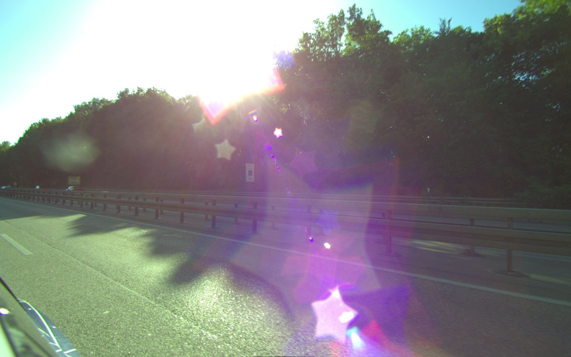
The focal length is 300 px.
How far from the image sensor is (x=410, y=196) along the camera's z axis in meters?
18.9

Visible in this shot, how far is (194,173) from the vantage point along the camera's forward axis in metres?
37.8

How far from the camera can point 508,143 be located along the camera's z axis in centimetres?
1837

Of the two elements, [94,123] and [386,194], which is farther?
[94,123]

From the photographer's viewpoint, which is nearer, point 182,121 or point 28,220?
point 28,220

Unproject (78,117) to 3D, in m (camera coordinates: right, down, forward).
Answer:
(-50.77, -14.62, 74.26)

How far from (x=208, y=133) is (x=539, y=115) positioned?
102 feet

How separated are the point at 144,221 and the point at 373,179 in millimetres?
17959

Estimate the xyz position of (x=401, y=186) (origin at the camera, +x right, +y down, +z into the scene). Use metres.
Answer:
(8.93, 0.62, 22.09)

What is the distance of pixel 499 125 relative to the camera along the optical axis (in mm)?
18585

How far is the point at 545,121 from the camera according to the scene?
19.5 metres

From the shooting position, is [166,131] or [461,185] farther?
[166,131]

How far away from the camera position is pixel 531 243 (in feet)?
14.4

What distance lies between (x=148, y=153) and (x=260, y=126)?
2245 centimetres

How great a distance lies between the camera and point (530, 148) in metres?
17.6

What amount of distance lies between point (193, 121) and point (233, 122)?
15097 mm

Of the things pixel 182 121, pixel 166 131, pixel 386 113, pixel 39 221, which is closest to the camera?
pixel 39 221

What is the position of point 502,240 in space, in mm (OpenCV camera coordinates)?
(3455, 948, 4624)

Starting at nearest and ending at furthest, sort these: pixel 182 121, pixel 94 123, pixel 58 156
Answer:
1. pixel 182 121
2. pixel 94 123
3. pixel 58 156

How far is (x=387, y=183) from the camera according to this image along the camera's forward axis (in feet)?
76.4

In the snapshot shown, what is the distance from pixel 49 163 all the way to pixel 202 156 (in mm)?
61916

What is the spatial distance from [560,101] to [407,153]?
9174 millimetres

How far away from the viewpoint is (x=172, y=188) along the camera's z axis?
4342cm
